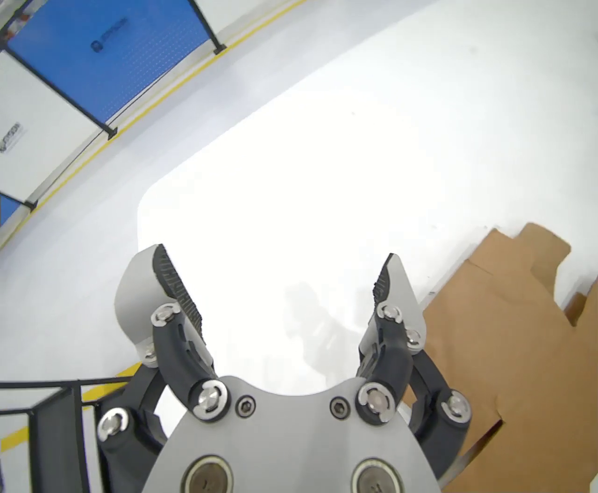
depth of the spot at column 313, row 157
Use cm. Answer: 29.4 centimeters
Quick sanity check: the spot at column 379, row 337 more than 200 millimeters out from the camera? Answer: nope
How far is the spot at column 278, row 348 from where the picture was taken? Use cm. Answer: 21.2 centimeters
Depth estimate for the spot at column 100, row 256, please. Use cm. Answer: 152.9 centimeters
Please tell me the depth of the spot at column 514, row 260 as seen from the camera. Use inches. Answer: 6.2 inches
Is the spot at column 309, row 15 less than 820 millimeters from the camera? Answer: nope
